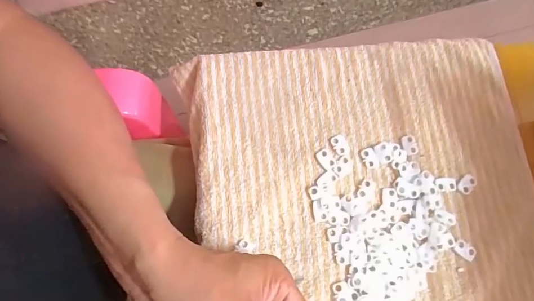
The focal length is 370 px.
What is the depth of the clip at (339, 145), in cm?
33.5
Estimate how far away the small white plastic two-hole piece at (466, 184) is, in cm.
32.9
